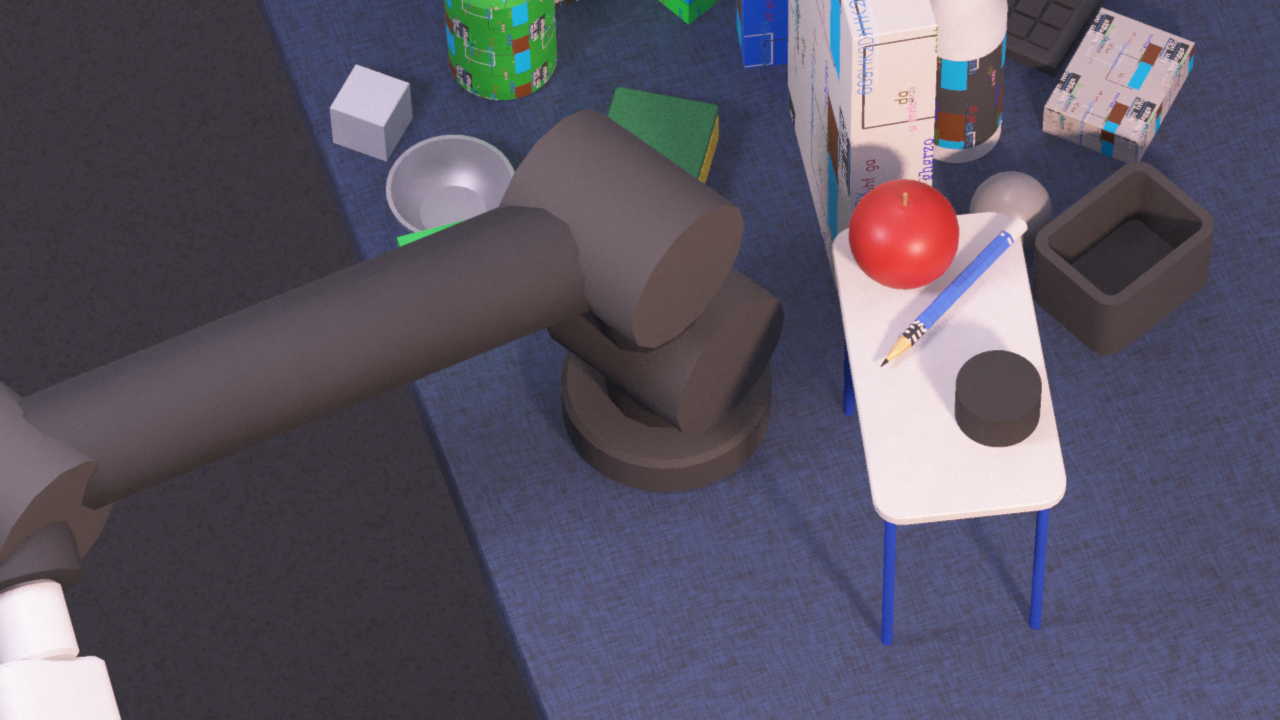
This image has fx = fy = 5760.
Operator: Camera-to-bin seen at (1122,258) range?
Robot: 12.2 feet.
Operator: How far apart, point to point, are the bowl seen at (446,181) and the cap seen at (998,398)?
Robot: It's about 1.6 feet.
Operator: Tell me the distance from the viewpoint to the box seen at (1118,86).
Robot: About 12.4 feet.
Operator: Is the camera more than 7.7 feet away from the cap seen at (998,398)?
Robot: yes
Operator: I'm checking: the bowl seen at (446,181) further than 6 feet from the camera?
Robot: yes
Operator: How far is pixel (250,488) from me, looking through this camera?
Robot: It's about 14.7 feet away.
